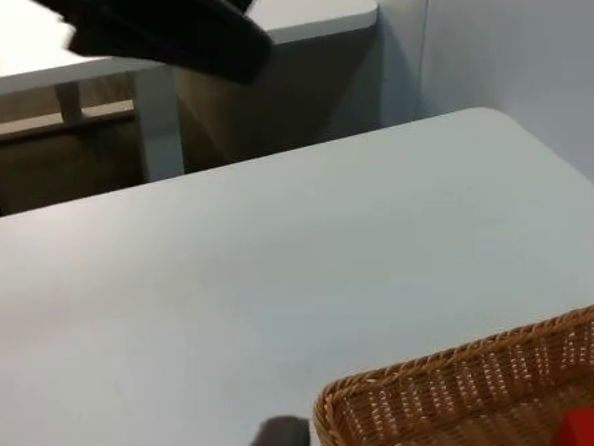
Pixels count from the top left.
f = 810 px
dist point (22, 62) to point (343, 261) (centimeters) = 56.8
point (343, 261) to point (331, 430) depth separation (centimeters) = 24.5
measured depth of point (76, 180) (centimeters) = 221.7
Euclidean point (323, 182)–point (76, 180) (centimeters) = 143.9
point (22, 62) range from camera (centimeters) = 111.6
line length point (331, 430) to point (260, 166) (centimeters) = 43.7
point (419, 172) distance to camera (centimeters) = 93.5
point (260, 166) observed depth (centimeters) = 94.1
